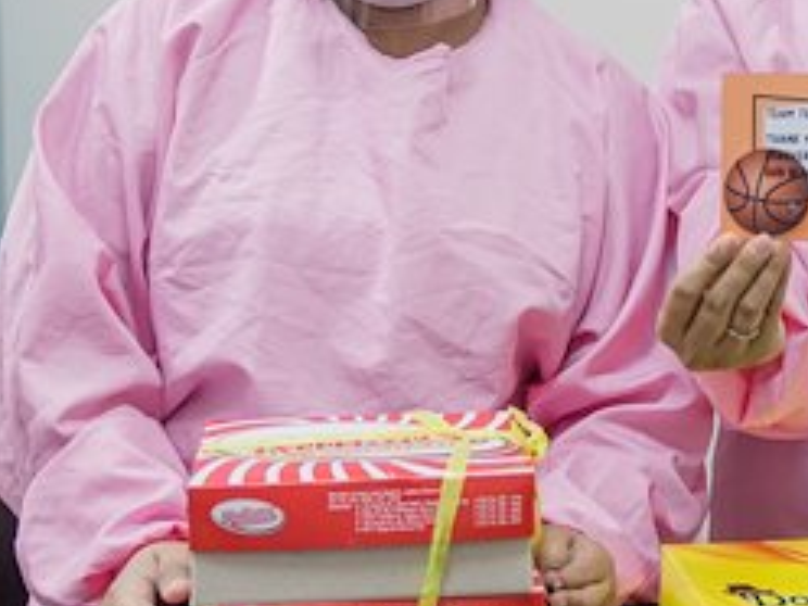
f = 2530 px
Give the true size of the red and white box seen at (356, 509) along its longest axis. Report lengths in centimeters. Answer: Tip to tip, the red and white box seen at (356, 509) measures about 20 centimeters.
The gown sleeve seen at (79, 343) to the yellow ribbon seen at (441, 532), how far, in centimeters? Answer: From the gown sleeve seen at (79, 343) to the yellow ribbon seen at (441, 532) it is 38 centimeters.
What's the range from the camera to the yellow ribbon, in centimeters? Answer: In camera coordinates, the yellow ribbon has a depth of 147 centimeters.
